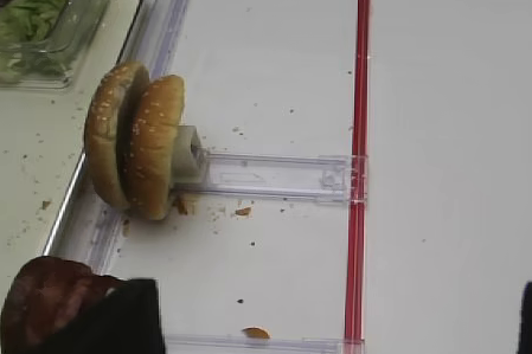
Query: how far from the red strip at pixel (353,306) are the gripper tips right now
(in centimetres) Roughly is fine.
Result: 24
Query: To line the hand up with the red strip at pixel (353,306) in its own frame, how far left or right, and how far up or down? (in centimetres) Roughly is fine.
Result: right 1; down 14
